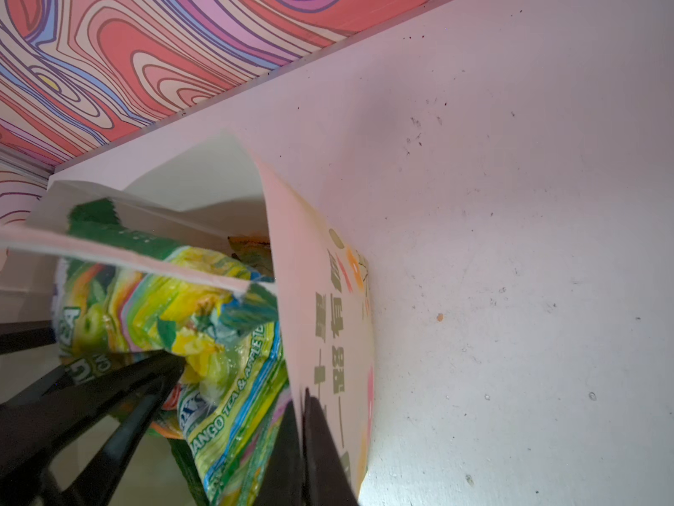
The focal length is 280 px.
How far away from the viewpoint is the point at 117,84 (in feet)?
1.527

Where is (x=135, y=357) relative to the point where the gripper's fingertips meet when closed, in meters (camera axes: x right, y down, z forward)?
(-0.084, -0.002, 0.033)

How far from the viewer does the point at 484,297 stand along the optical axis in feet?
1.013

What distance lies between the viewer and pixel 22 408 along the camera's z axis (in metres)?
0.080

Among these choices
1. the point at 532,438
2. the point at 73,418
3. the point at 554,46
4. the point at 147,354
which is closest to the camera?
the point at 73,418

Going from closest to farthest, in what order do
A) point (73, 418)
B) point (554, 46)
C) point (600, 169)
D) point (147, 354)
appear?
point (73, 418) < point (147, 354) < point (600, 169) < point (554, 46)

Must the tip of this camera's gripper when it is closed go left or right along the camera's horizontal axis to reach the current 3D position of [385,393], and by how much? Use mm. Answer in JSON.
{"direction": "right", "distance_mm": 63}

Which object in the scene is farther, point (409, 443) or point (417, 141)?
point (417, 141)

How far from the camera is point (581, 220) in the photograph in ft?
1.003

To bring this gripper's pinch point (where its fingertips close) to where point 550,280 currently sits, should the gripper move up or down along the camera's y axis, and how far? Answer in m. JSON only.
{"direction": "up", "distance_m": 0.026}

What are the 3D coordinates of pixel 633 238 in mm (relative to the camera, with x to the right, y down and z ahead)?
(260, -12, 293)

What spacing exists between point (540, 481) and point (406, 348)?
14.0 centimetres

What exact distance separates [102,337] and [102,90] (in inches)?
22.60

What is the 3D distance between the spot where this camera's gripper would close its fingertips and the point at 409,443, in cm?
25.0

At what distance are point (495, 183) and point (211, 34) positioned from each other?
0.452 m

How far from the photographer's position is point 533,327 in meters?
0.293

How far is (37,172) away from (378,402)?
89.3 centimetres

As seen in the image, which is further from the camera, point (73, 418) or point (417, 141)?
point (417, 141)

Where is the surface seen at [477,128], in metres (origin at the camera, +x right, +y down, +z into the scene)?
(0.159, -0.135, 0.353)

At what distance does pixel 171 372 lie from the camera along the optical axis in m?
0.132

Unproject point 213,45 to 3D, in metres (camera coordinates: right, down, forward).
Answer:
(-0.202, -0.316, 0.435)

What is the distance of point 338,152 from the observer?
0.394m

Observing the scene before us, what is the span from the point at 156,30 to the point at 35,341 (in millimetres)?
475

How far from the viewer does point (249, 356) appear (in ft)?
0.451

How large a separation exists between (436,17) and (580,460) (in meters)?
0.482

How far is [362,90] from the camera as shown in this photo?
408mm

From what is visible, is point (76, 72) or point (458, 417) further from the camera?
point (76, 72)
